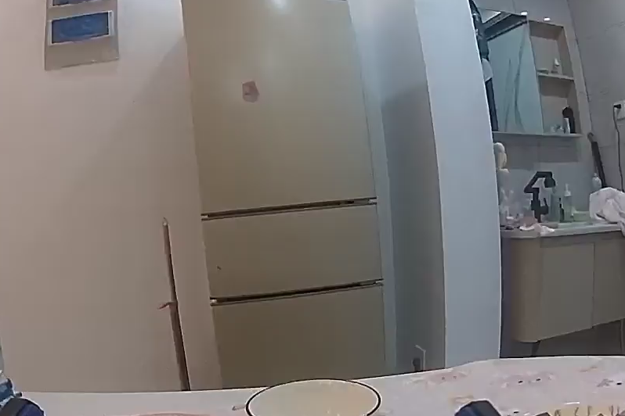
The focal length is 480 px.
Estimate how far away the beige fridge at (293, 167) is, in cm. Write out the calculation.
Physical size ≈ 51.1 cm
Edge pixels: (199, 176), (371, 160)
Size in pixels = √((371 − 199)² + (176 − 160)²) = 173 px
Depth = focal length × physical size / size in pixels = 480 × 51.1 / 173 = 141.8 cm
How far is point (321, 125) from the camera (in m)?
1.367
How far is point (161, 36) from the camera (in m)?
1.791
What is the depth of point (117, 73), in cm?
179.1
